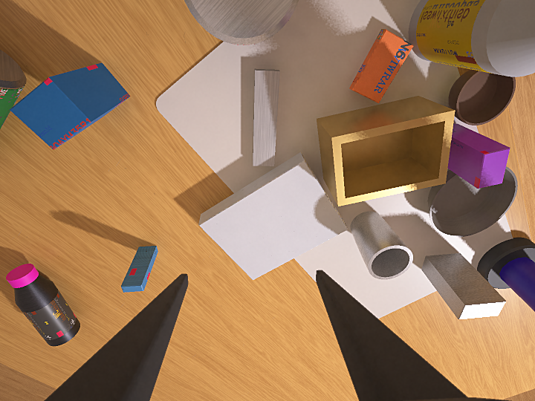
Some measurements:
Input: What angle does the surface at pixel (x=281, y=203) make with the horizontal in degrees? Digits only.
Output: 0
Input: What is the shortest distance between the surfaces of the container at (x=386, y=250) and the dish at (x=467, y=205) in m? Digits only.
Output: 0.05
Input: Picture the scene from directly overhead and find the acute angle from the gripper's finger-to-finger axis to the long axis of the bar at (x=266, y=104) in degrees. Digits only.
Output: 88
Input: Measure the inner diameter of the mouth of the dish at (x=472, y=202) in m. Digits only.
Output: 0.10
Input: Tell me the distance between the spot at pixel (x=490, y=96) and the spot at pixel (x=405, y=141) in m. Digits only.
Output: 0.10
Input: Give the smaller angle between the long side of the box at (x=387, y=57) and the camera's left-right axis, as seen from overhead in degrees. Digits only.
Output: 66
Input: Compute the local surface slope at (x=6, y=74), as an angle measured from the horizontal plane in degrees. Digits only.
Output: 90
